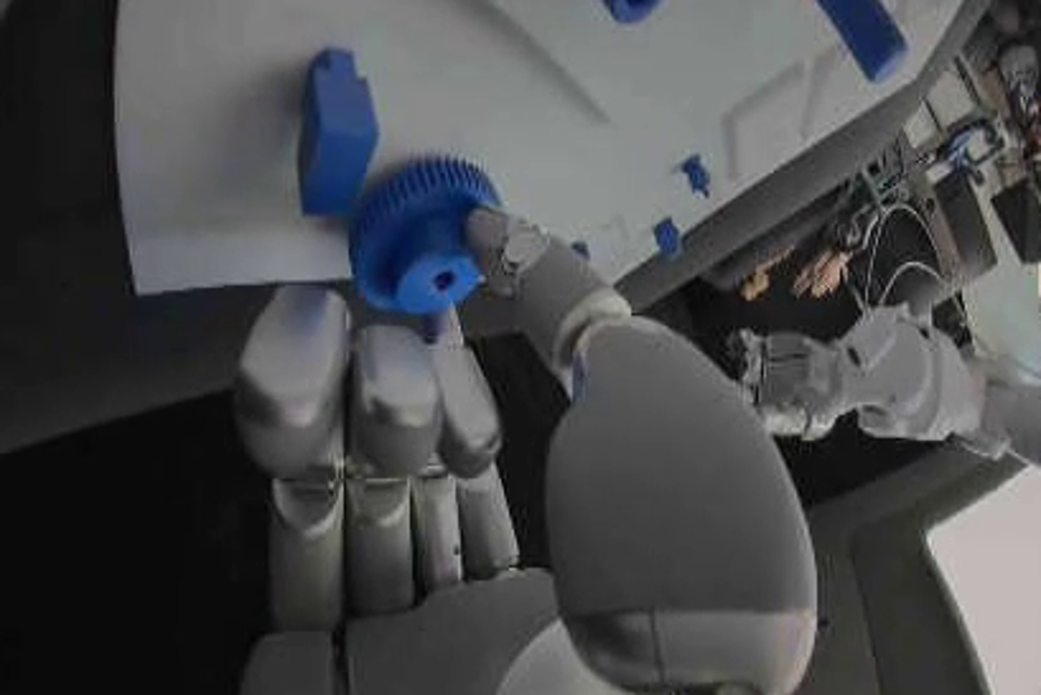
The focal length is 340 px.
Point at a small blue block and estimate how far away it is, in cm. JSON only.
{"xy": [337, 131], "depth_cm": 5.2}
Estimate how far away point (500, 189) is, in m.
0.137
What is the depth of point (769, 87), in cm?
12.6
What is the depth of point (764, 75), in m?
0.119
